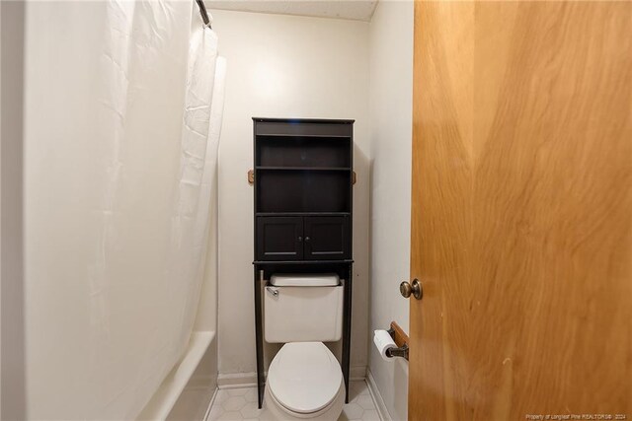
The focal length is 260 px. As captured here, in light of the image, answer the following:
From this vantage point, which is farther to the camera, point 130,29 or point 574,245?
point 130,29

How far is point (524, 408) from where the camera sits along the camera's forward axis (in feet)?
1.28

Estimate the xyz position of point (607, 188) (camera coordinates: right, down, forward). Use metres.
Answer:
(0.33, -0.02, 0.29)

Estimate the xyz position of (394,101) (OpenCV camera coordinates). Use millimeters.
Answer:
(366, -511, 1217)

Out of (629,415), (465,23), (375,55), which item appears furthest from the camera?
(375,55)

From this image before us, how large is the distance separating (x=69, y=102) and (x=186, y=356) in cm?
127

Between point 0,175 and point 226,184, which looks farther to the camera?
point 226,184

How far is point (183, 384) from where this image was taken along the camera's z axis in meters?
1.10

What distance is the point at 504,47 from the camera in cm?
42

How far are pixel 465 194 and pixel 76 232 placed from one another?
0.78 meters

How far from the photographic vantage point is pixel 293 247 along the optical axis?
56.9 inches

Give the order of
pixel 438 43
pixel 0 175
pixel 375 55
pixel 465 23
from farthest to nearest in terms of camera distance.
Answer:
pixel 375 55 > pixel 438 43 > pixel 465 23 > pixel 0 175

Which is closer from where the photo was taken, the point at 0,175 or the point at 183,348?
the point at 0,175

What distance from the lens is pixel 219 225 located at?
1634mm

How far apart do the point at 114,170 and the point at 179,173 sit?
0.35 meters

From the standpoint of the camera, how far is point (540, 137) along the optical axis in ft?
1.19

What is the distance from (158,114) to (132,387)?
80 cm

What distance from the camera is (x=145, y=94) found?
0.71 m

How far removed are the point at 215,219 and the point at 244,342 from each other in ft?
2.63

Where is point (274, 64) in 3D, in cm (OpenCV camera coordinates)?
(-26, -91, 162)

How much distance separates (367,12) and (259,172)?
117 cm

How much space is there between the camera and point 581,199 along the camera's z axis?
1.04ft

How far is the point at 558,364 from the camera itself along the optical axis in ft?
1.14
